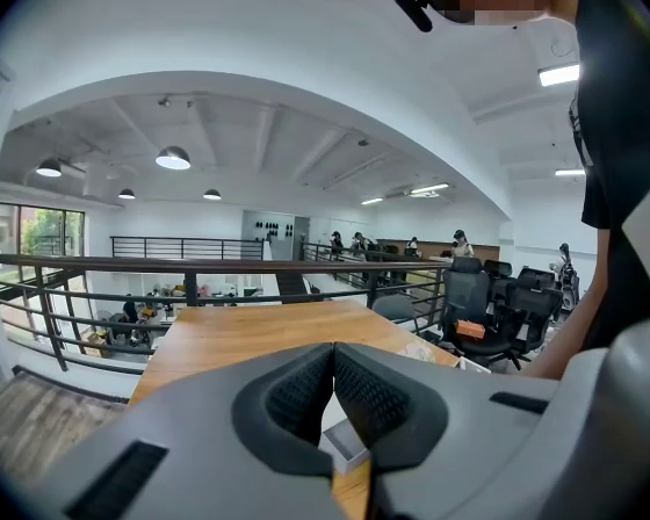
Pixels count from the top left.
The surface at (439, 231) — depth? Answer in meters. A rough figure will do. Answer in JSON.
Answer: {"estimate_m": 5.4}
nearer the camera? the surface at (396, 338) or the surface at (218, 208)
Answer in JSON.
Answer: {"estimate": "surface at (396, 338)"}
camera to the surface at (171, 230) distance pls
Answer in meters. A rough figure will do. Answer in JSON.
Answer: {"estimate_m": 5.2}
